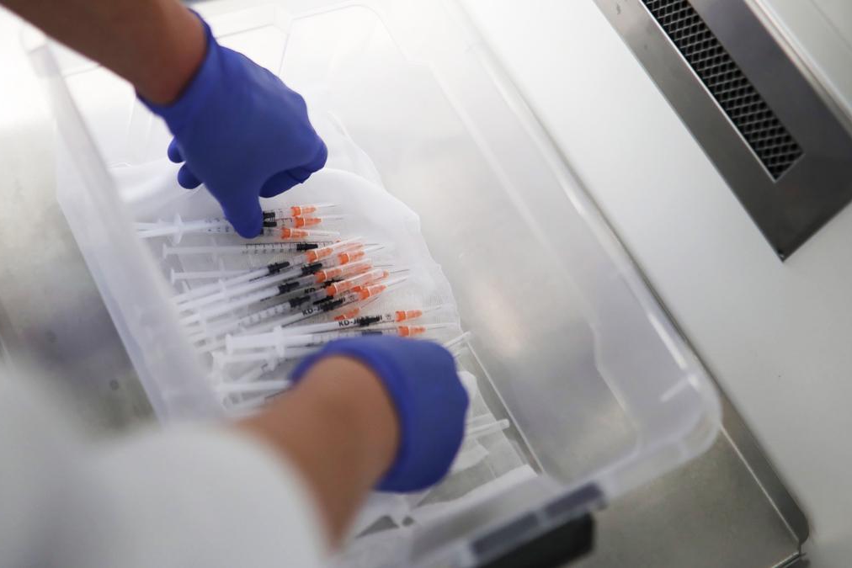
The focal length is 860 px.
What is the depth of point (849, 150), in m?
0.452
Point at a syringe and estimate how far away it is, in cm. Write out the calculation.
Location: (320, 337)
Opposite edges: (225, 343), (453, 323)
Apparent span = sqrt((453 - 225)^2 + (343 - 323)^2) = 229 px
Actual span: about 15.6 cm
Depth = focal length * actual span / apparent span = 860 * 15.6 / 229 = 58.6 cm
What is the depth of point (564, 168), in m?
0.583
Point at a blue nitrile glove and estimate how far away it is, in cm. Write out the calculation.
Location: (241, 135)
Opposite edges: (200, 20), (261, 229)
Apparent span = sqrt((261 - 200)^2 + (229 - 20)^2) = 218 px
Actual span: about 13.5 cm
Depth = focal length * actual span / apparent span = 860 * 13.5 / 218 = 53.3 cm
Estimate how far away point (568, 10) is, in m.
0.557
